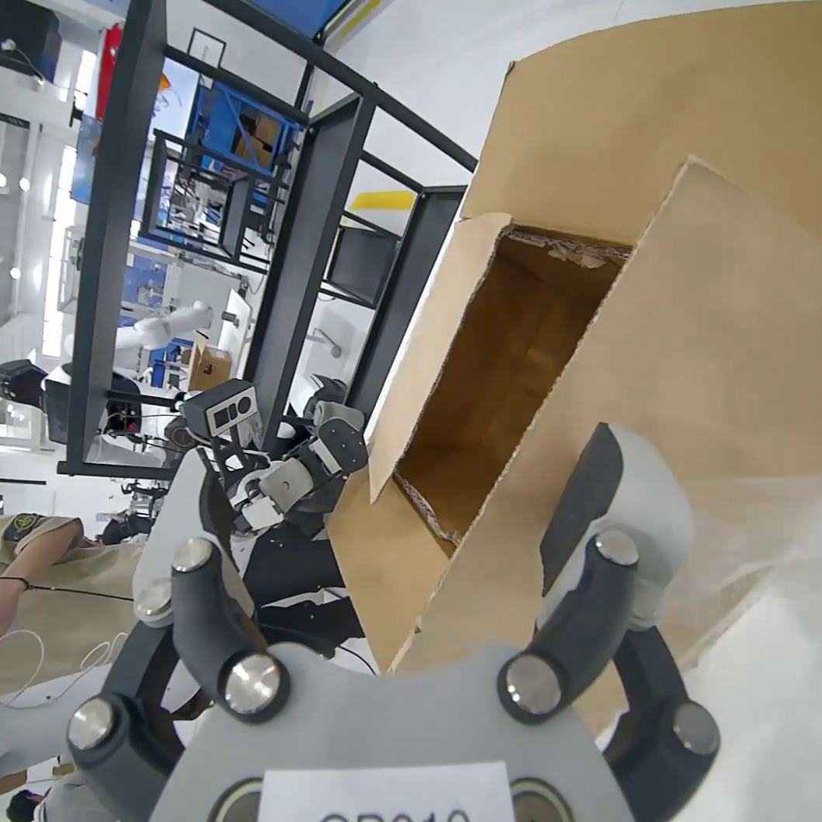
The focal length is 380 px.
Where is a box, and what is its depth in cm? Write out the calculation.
Location: (209, 367)
Opposite edges: (189, 362), (231, 366)
Span in pixels = √((231 − 189)² + (366 − 362)²) = 42 px
Physical span ≈ 20.5 cm
Depth = focal length × physical span / span in pixels = 380 × 20.5 / 42 = 185.5 cm
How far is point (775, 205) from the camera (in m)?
0.140
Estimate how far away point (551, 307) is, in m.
0.412
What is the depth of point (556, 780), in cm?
4.8
